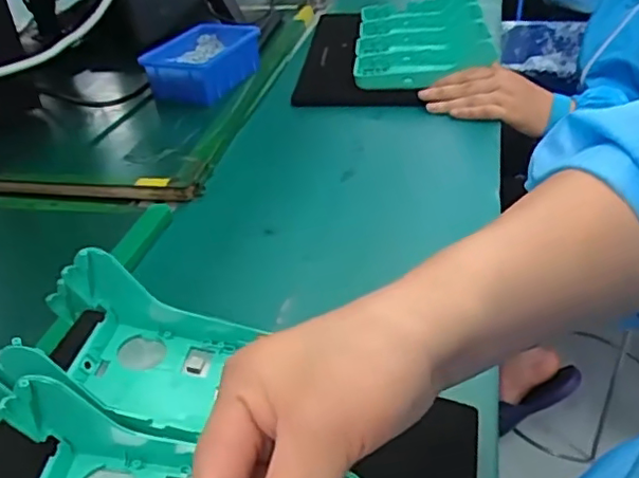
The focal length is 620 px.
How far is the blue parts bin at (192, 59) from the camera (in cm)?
80.1
